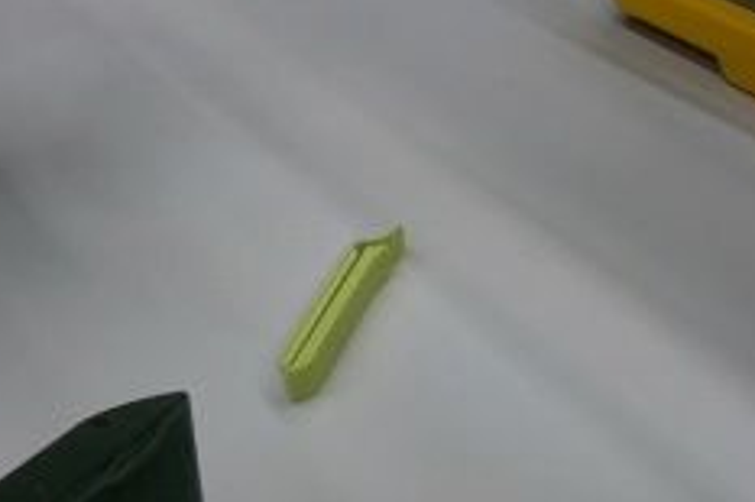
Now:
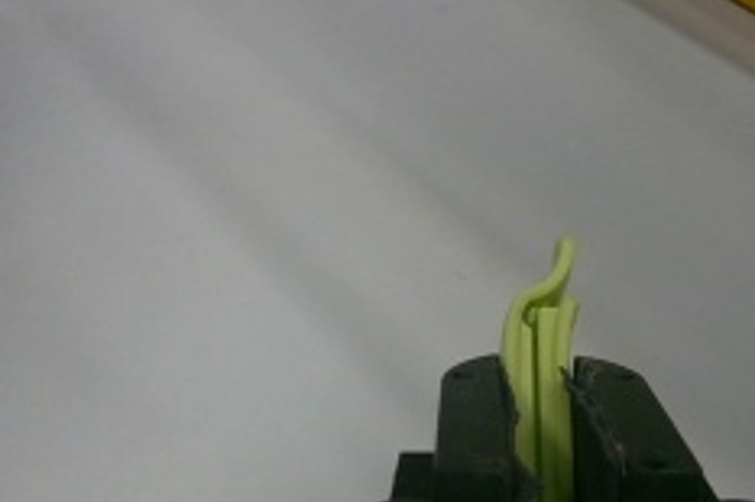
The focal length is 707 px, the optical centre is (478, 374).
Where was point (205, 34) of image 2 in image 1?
[318, 88]
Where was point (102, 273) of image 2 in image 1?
[239, 242]
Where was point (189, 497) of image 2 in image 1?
[316, 397]
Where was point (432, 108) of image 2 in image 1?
[503, 145]
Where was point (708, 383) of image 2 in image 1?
[735, 337]
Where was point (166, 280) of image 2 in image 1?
[293, 249]
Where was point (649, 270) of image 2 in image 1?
[683, 260]
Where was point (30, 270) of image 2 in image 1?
[180, 237]
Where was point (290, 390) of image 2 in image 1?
[397, 327]
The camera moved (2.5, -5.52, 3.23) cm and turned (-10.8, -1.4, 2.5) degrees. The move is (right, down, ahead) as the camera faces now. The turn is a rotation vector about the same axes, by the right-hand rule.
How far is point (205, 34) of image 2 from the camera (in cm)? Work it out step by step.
In image 1: (318, 88)
Lens distortion: small
Corrected for the turn = (318, 88) rotated by (10.8, 1.4, -2.5) degrees = (304, -72)
Parallax in y = -72 - 34 = -106 px
Pixels from centre = -72 - 374 = -446 px
Depth = (focal length * move down - pixels from centre * move ahead) / parallax = (707 * (-5.52) - (-446) * 3.23) / (-106) = (-3902.64 - (-1440.58)) / (-106) = -2462.06 / (-106) = 23.2 cm
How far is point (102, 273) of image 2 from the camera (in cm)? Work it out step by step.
In image 1: (239, 242)
Lens distortion: small
Corrected for the turn = (239, 242) rotated by (10.8, 1.4, -2.5) degrees = (237, 110)
Parallax in y = 110 - 273 = -163 px
Pixels from centre = 110 - 374 = -264 px
Depth = (focal length * move down - pixels from centre * move ahead) / parallax = (707 * (-5.52) - (-264) * 3.23) / (-163) = (-3902.64 - (-852.72)) / (-163) = -3049.92 / (-163) = 18.7 cm
